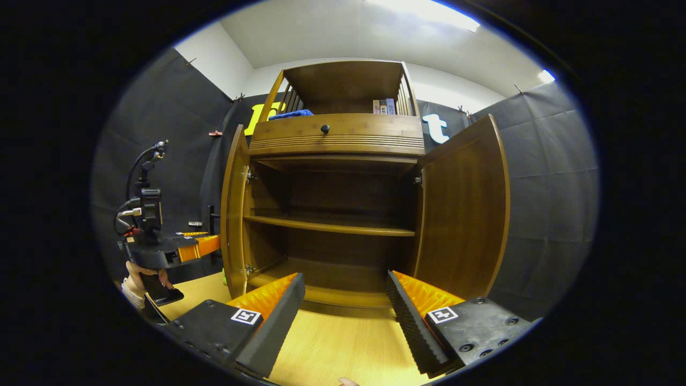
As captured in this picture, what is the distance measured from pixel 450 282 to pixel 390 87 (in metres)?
0.980

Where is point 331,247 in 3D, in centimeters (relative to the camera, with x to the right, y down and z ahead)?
(-6.3, 28.6, 82.4)

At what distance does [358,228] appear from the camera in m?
0.488

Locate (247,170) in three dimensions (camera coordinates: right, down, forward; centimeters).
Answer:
(-32.1, -10.0, 50.2)

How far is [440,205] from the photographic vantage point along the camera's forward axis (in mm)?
323

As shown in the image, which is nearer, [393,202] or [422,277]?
[422,277]

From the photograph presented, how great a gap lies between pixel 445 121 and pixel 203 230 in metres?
1.958

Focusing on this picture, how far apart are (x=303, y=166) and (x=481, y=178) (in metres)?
0.606

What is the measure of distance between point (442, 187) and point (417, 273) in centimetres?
26.2

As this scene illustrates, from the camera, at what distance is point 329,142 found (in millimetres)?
476

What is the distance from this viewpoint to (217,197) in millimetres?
931

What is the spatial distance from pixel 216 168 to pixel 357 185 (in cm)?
97.3

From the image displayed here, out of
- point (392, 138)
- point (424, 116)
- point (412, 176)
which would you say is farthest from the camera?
point (424, 116)

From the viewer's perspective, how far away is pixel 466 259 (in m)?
0.204

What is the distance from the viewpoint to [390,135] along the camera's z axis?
0.450m

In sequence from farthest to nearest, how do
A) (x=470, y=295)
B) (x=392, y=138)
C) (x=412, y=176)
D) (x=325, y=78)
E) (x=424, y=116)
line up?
(x=424, y=116) → (x=325, y=78) → (x=412, y=176) → (x=392, y=138) → (x=470, y=295)

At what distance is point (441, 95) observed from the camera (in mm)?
1094

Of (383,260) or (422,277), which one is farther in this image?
(383,260)

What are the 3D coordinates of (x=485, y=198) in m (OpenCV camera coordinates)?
(0.200, 0.002, 0.180)

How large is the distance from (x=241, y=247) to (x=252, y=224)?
114 millimetres

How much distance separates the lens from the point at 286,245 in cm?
84.6

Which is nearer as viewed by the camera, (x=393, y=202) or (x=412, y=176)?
(x=412, y=176)

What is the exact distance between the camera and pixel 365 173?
0.808 m
